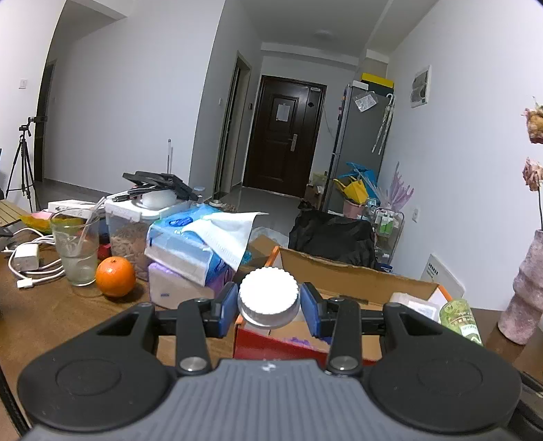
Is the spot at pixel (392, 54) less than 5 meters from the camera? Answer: Yep
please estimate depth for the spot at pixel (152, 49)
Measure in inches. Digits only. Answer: 85.9
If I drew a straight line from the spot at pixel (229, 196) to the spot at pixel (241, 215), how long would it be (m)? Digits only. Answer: 3.576
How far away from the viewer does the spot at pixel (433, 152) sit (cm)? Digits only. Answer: 146.9
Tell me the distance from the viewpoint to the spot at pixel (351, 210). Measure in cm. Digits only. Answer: 245.4
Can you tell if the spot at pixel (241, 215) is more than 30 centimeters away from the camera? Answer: Yep
